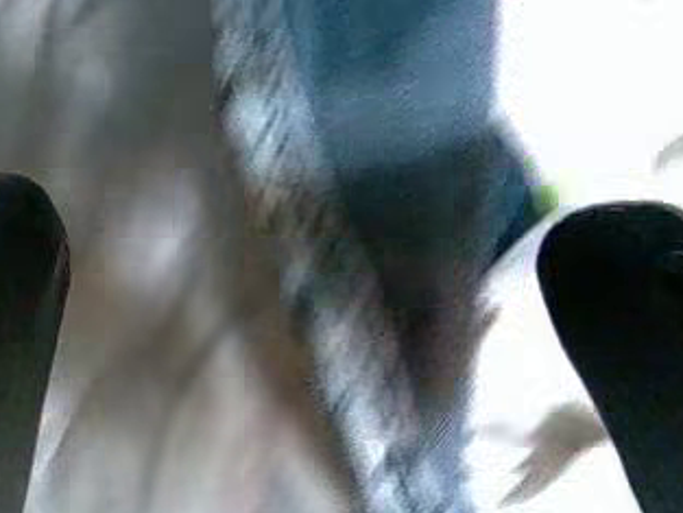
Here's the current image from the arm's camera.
[INFO] distance between the surface at (677, 389) and the surface at (633, 424): 1cm
[INFO] range the surface at (673, 378) to the surface at (40, 402): 6cm
[INFO] measured depth of the surface at (673, 378): 9cm
[INFO] the surface at (40, 402) observed depth: 10cm
[INFO] camera-to-surface at (677, 389) distance: 9cm
